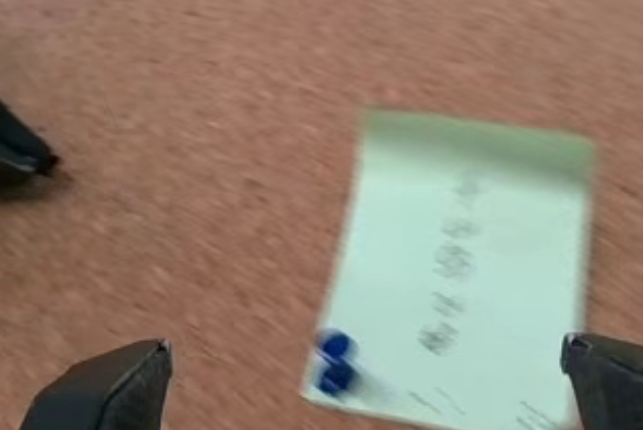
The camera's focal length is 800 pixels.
Q1. From the camera's viewpoint, should the pale green note be moved right or left to close the sideways gap to the blue-headed pushpin? Format: JSON
A1. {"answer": "left"}

Q2. Which half of the photo would a careless crop have to discard to lose the pale green note, left or right? Format: JSON
A2. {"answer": "right"}

Q3. After turning the picture upside down, would the blue-headed pushpin end up nearer the bottom edge than the pale green note? Format: JSON
A3. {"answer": "no"}

